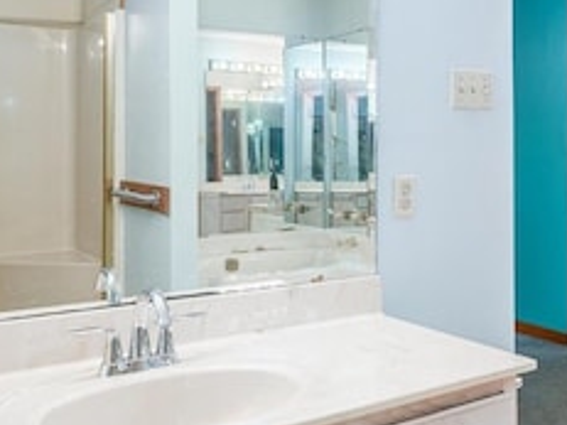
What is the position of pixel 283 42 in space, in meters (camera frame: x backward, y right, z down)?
(-1.92, 0.01, -0.43)

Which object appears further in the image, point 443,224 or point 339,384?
point 443,224

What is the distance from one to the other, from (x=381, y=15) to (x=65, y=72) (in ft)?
2.62

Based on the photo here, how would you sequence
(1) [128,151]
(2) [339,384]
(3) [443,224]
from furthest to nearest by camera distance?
1. (3) [443,224]
2. (1) [128,151]
3. (2) [339,384]

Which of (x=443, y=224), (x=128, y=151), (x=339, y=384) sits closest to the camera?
(x=339, y=384)

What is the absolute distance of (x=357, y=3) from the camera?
1.97 meters

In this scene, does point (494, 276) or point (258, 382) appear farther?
point (494, 276)

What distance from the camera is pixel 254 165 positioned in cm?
191

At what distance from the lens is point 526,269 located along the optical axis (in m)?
4.73

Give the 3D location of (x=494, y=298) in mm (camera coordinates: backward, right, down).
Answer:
(-2212, 631, 254)

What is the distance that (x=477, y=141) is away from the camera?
7.04ft

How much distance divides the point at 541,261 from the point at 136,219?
11.3ft

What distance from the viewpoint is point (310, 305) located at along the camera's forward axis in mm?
1894

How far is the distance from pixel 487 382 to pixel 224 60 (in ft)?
3.15

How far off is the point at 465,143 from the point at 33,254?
3.75ft

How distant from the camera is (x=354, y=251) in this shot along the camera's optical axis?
1.99 m

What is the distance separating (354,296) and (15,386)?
787 millimetres

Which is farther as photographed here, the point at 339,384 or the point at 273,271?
the point at 273,271

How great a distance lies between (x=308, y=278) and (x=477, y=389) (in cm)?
61

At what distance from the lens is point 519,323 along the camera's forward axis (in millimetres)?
4799

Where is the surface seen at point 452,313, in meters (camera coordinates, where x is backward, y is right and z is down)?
(-2.13, 0.49, 0.28)

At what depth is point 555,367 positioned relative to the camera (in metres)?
4.01

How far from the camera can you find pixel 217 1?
184cm
